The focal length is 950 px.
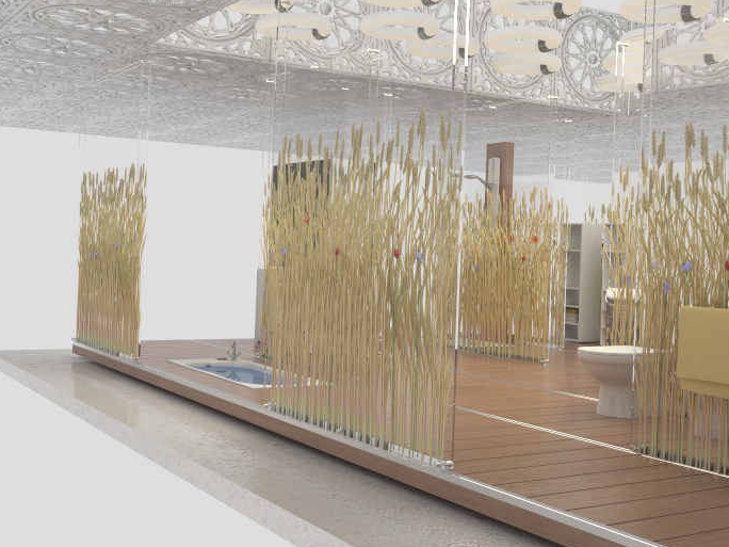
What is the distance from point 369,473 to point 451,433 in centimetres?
76

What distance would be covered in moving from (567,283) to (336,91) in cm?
740

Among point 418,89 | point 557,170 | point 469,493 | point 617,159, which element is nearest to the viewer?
point 469,493

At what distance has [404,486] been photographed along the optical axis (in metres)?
4.85

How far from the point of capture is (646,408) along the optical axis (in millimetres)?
5044

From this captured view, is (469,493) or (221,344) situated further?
(221,344)

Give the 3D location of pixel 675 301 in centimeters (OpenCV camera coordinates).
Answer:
(158, 14, 490)

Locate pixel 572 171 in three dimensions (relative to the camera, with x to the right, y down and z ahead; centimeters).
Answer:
(414, -204, 1901)

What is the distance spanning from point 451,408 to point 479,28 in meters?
6.78

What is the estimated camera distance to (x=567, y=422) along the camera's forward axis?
5997 mm

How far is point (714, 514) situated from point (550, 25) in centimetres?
800

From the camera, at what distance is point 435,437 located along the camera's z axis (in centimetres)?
450

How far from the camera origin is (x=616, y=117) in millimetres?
6865

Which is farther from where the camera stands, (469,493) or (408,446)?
(408,446)

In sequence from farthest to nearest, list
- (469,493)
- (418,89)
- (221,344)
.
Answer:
1. (221,344)
2. (418,89)
3. (469,493)

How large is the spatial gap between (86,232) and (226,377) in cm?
257

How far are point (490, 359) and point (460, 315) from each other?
0.92 m

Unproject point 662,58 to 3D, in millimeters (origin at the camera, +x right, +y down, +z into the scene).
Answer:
(1552, -1124, 4980)

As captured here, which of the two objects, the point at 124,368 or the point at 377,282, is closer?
the point at 377,282

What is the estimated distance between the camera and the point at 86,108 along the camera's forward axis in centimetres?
933

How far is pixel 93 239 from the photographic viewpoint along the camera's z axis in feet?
29.7

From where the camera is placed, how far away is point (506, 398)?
6929 mm

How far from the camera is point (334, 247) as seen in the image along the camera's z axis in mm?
5296
